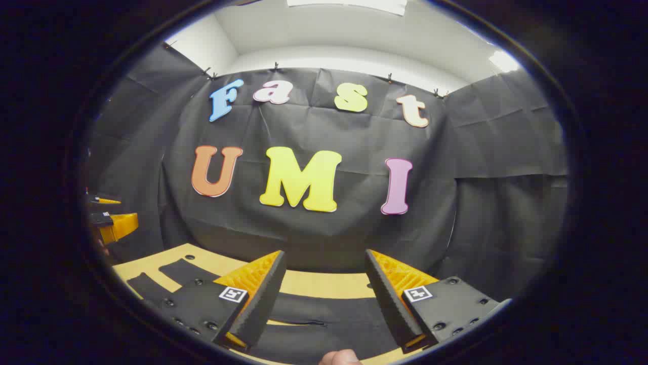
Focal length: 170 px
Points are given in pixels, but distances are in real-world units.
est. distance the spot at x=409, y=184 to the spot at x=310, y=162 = 52.1 cm
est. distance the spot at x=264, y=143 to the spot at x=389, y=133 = 66.5 cm
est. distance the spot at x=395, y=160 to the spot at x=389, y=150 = 7.3 cm
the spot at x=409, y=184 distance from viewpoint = 76.9 cm
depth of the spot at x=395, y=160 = 76.4 cm
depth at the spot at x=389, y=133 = 80.9 cm
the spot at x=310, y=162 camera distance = 74.3 cm
